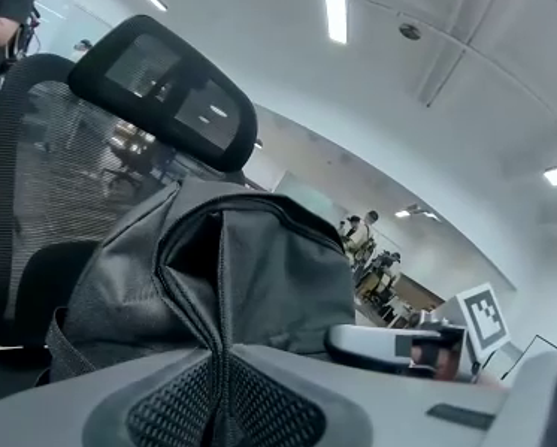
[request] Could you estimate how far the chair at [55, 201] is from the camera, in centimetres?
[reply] The chair at [55, 201] sits about 24.8 centimetres away.
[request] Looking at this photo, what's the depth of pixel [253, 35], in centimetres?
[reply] That's 323.9 centimetres.
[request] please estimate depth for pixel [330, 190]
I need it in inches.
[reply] Maybe 184.4 inches.
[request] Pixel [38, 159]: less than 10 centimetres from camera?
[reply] Nope.
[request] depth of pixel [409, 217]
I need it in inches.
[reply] It's about 178.3 inches away.
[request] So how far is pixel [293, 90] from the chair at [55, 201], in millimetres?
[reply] Around 3754 millimetres, point to point.
